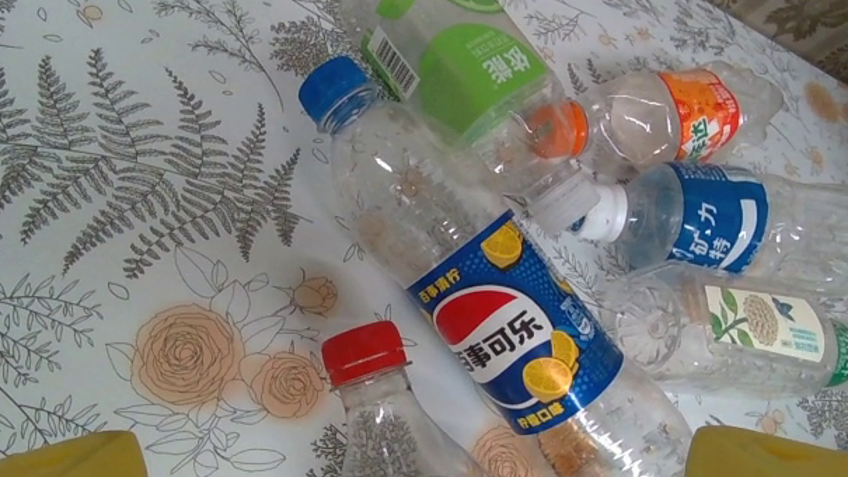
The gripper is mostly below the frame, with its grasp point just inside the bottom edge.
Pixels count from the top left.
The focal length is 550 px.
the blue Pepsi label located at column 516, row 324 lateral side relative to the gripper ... right
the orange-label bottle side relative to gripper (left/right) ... right
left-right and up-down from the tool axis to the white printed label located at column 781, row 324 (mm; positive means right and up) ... 177, -71
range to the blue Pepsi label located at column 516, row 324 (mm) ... 206
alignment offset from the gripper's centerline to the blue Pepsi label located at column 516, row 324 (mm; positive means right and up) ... 40, -42
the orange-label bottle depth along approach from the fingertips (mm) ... 237
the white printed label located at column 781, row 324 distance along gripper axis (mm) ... 148
